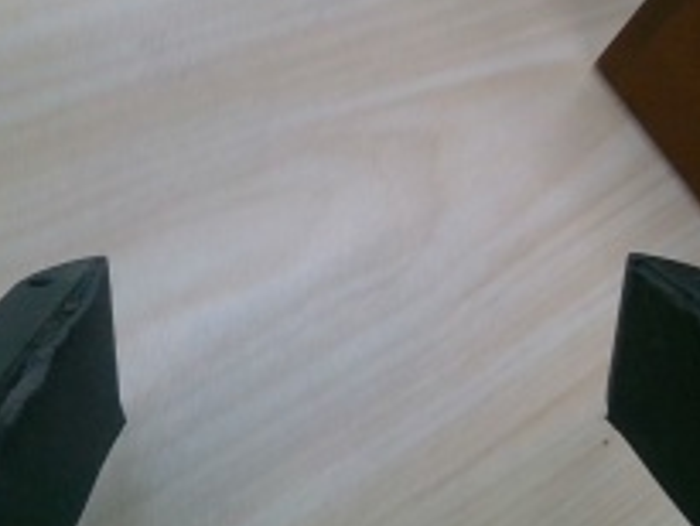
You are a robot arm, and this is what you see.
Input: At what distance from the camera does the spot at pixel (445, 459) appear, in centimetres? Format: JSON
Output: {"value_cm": 14.3}
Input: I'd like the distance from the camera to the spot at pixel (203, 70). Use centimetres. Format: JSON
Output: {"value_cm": 16.6}
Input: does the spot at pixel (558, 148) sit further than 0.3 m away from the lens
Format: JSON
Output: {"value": false}
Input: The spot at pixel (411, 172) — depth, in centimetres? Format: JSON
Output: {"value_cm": 16.9}
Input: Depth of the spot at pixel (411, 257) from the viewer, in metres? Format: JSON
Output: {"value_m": 0.159}
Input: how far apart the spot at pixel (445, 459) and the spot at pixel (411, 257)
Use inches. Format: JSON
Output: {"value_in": 1.7}
